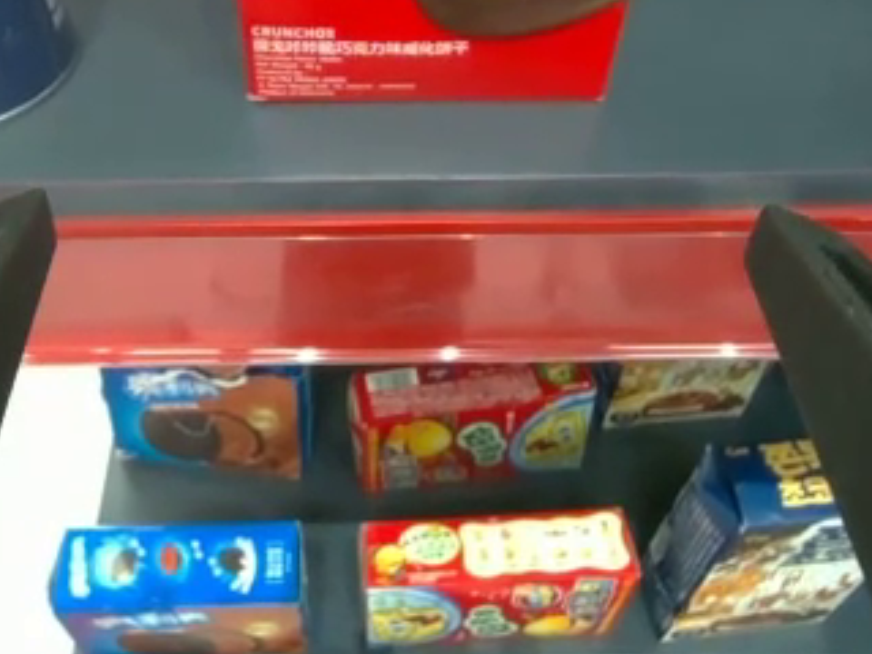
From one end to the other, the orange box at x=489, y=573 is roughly 15.2 cm.
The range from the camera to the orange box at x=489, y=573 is 49.5 cm.
